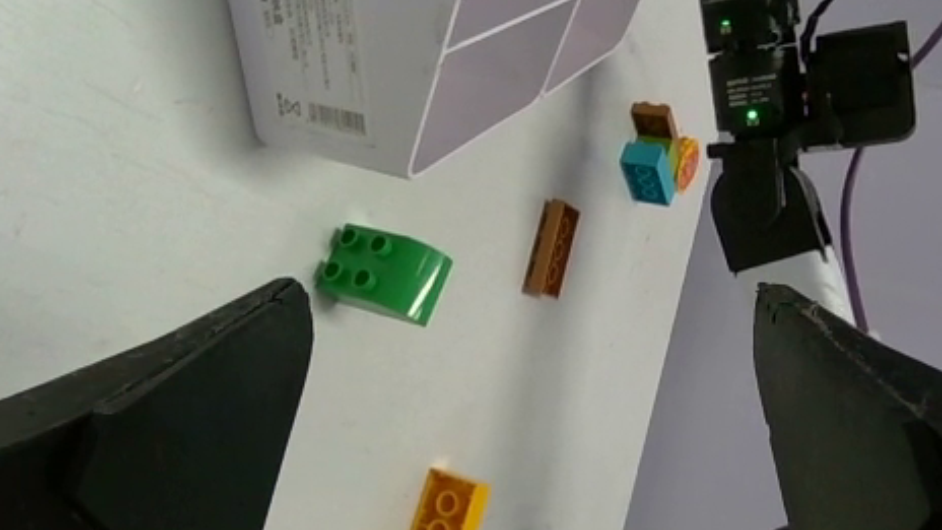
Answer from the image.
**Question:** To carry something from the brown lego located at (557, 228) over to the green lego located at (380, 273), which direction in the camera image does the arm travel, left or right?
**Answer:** left

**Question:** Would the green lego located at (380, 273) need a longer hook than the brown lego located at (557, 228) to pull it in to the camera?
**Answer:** no

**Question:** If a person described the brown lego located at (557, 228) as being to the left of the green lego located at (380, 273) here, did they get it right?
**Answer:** no

